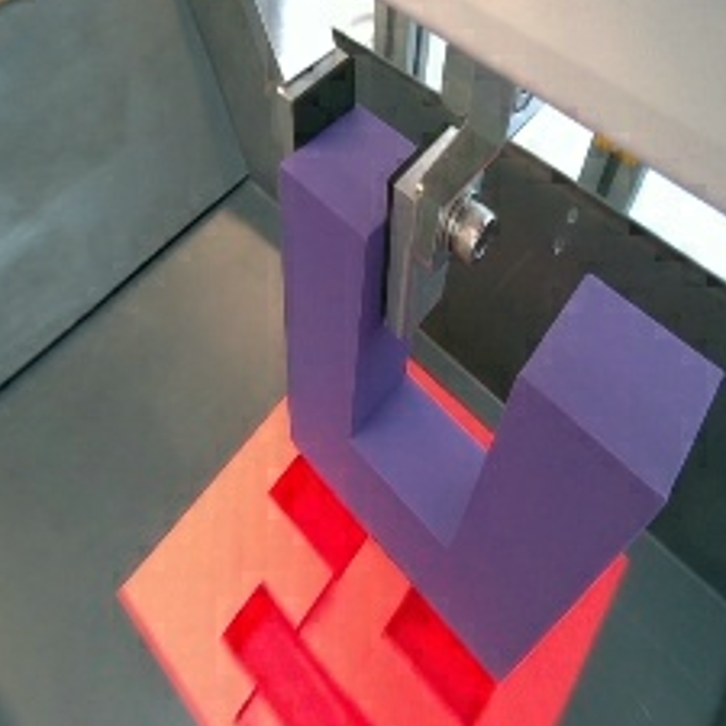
distance camera the spot at (x=153, y=346)
Round it.
Answer:
45 cm
I'd like the distance from the camera to the spot at (x=517, y=566). Round it.
Answer:
13 cm
Can you estimate how far the spot at (x=75, y=414) is from the spot at (x=153, y=346)? Round it.
Answer:
8 cm
What's the depth of the spot at (x=675, y=437) in this frame? Round it.
Answer:
10 cm
Estimate how far from the lens the spot at (x=233, y=327) is. Round it.
Answer:
46 cm
Quick one: the spot at (x=456, y=650) nearer the lens than the spot at (x=191, y=417)? (yes/no)
Answer:
Yes
How far into the scene is the spot at (x=75, y=414), counting from the camera? Round it.
Answer:
42 cm
Between the spot at (x=517, y=566) and the spot at (x=233, y=327), what's the distance? Round it.
Answer:
37 cm
